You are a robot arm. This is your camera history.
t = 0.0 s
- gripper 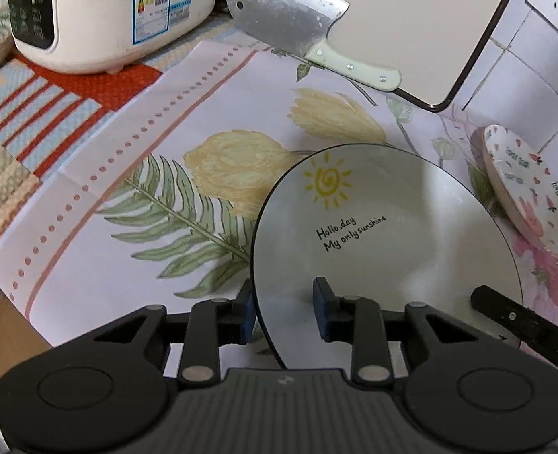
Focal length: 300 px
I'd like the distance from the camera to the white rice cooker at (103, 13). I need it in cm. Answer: Its depth is about 17.2 cm.
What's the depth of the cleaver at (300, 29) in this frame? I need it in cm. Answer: It's roughly 30.1 cm from the lens.
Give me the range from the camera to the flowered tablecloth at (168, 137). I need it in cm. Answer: It's 21.8 cm away.
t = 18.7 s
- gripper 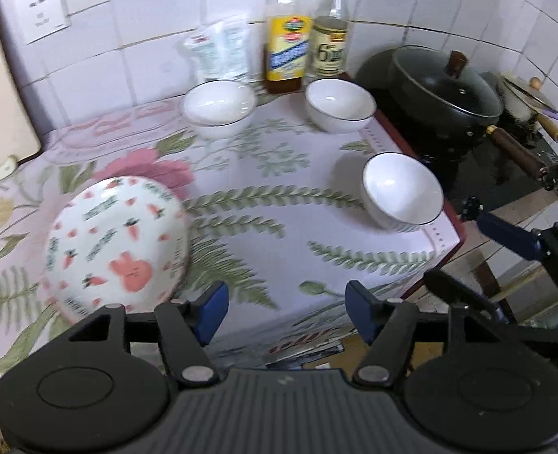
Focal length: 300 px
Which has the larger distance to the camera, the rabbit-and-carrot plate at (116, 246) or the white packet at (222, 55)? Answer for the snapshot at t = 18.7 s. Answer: Farther: the white packet
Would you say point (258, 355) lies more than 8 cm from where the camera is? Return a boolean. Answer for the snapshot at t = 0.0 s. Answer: true
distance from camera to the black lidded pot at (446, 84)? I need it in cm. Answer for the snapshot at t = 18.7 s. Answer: That's 44.2 cm.
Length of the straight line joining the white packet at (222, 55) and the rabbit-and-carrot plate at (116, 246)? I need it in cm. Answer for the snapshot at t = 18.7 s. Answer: Somewhere around 35.8 cm.
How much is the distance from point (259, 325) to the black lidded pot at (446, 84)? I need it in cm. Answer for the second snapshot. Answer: It's about 50.3 cm.
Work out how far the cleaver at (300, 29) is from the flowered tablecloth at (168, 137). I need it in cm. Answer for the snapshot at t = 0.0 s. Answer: Around 21.6 cm, point to point.
